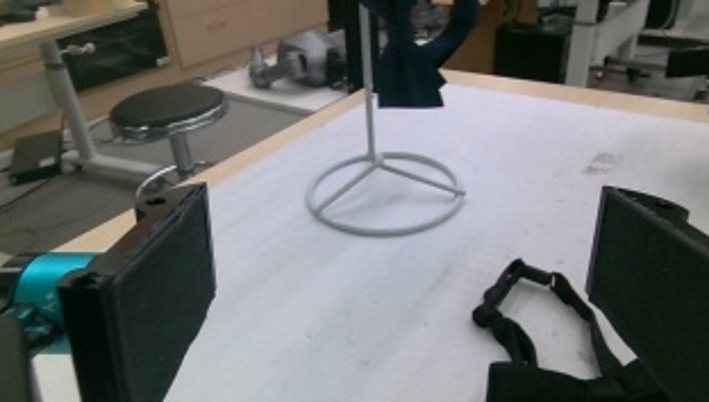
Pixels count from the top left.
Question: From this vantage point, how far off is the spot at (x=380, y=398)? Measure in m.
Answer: About 0.261 metres from the camera.

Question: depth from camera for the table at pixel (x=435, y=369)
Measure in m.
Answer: Around 0.274 metres.

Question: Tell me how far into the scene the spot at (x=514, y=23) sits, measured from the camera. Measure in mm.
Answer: Maybe 2182 millimetres.

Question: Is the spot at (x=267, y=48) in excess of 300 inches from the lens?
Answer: no

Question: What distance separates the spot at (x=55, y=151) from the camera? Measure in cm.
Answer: Close to 203.2 centimetres.

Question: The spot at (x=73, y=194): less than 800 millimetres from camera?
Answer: no

